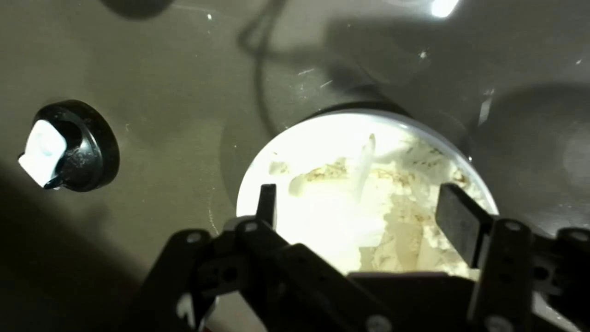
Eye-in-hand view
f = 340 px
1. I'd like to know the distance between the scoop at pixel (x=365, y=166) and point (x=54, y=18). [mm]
329 millimeters
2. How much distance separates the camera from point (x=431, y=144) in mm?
182 millimeters
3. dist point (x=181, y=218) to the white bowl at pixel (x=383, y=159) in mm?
238 millimeters
